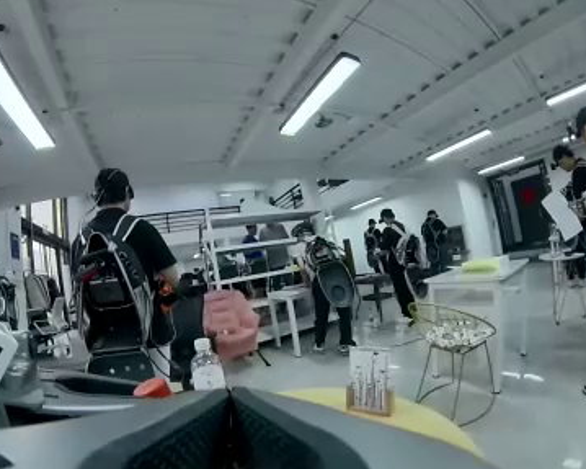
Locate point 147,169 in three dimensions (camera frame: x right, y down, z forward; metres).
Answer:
(-2.168, -1.073, 3.368)

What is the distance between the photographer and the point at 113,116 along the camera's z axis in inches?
84.66

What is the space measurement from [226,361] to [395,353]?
76.35 inches

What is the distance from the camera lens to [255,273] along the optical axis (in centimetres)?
332.4

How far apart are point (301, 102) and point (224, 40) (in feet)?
2.977

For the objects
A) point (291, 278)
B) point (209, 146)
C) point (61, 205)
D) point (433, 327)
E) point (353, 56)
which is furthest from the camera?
point (61, 205)

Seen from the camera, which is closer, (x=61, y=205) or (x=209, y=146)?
(x=209, y=146)

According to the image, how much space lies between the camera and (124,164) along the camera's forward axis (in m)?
3.092

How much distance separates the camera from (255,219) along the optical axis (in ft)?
12.127

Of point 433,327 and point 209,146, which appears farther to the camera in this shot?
point 209,146

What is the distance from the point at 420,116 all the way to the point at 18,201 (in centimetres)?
617.8

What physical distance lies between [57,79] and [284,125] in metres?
2.185

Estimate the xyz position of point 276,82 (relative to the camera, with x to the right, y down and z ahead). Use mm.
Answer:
(-111, -1518, 2347)

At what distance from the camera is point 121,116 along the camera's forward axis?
2198 mm

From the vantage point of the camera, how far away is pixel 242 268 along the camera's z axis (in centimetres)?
334.1

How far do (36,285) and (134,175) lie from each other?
276.0 cm

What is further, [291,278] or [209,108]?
[291,278]

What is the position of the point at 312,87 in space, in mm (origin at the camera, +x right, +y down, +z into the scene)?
(217, -1344, 2192)

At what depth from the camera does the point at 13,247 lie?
2.662 meters

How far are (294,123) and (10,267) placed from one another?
493.9 centimetres

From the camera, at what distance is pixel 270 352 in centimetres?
289.7

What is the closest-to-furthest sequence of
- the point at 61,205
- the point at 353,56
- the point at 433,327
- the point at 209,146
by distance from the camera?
the point at 433,327, the point at 353,56, the point at 209,146, the point at 61,205

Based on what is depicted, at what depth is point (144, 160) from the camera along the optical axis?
319.8cm
